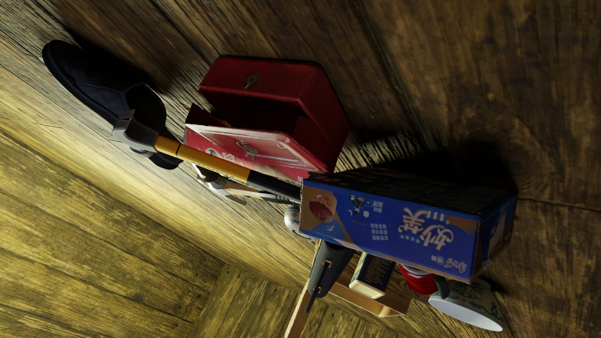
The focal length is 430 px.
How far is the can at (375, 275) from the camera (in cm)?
95.2
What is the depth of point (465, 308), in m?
0.836
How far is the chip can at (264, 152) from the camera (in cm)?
64.8
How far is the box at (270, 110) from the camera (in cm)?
51.5
